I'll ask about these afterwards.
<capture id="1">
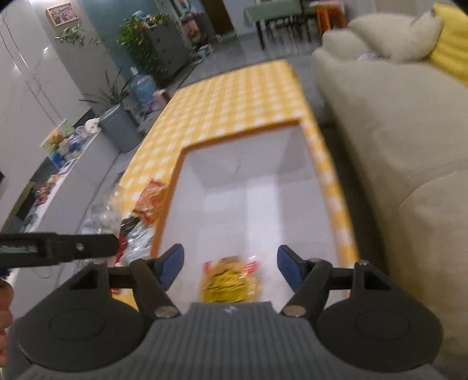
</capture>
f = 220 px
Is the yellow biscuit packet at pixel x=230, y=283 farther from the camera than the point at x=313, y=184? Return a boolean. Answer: false
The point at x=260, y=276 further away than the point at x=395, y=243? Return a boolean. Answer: false
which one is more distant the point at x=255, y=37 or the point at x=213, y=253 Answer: the point at x=255, y=37
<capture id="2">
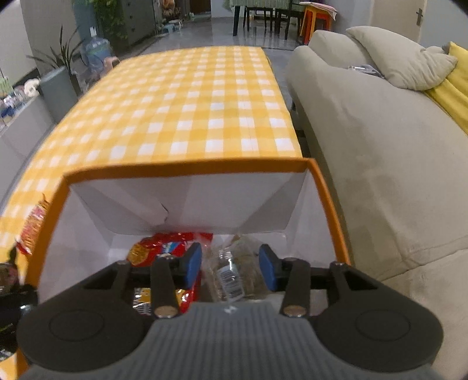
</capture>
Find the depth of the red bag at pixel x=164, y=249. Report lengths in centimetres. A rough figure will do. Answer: approx. 21 cm
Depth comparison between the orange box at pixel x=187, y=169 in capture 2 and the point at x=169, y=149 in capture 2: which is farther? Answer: the point at x=169, y=149 in capture 2
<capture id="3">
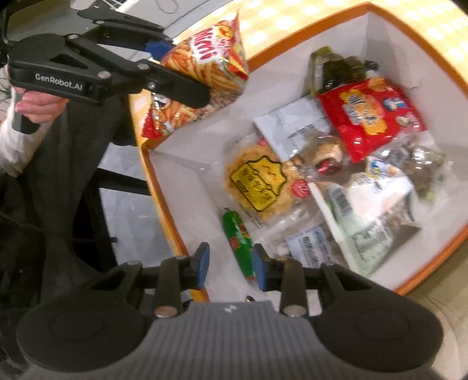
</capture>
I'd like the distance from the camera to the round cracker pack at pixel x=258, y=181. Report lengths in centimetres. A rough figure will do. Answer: approx. 24 cm
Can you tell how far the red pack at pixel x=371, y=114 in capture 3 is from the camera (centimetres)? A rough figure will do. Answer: approx. 19 cm
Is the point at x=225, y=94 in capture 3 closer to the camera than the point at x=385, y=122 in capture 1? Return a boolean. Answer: true
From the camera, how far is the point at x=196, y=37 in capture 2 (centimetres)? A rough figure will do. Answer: approx. 248 cm
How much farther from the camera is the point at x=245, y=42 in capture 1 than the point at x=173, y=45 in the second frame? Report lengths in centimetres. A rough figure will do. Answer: 123 cm
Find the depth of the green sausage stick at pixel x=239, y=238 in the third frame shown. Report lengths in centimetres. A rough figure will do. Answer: approx. 24 cm
